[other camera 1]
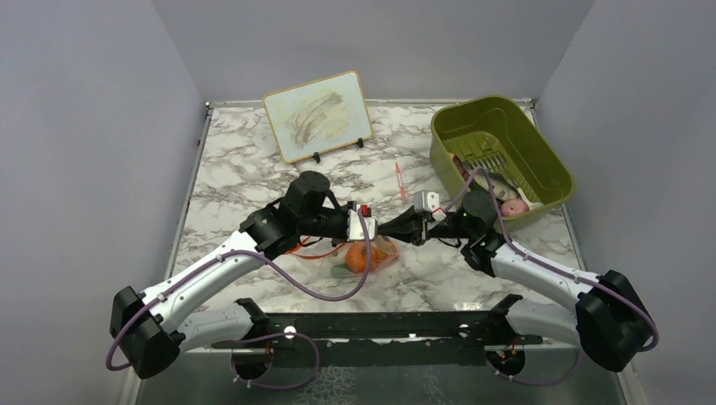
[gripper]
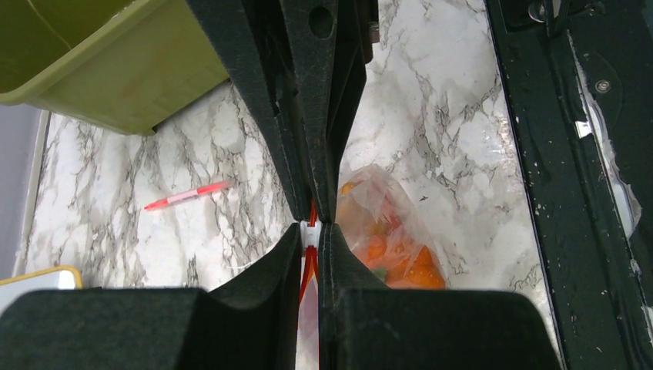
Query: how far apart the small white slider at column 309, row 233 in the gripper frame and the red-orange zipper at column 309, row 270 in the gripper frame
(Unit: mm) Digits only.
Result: 15
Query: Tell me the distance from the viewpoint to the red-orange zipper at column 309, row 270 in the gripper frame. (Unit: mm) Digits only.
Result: 135
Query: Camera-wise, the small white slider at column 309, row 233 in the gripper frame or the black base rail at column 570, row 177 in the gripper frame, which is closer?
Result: small white slider
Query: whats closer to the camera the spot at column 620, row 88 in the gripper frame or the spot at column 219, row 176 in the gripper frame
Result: spot at column 620, row 88 in the gripper frame
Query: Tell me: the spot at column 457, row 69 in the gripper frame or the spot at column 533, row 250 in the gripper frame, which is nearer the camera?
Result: spot at column 533, row 250 in the gripper frame
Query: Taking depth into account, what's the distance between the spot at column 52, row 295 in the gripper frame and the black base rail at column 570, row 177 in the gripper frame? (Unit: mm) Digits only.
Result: 363
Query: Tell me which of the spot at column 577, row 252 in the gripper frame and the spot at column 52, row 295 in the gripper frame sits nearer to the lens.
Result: spot at column 52, row 295 in the gripper frame
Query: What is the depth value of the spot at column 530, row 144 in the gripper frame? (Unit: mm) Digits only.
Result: 317
